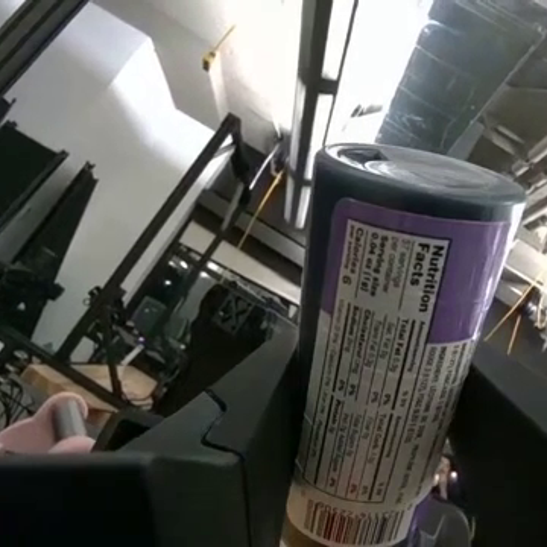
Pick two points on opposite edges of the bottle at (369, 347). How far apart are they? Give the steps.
True size ≈ 2.9 cm
Endpoints: (298, 340), (471, 357)
Size in the image = √((471 − 298)² + (357 − 340)²) = 174 px
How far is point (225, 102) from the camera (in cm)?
392.5
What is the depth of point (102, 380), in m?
1.669
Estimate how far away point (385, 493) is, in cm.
8.5
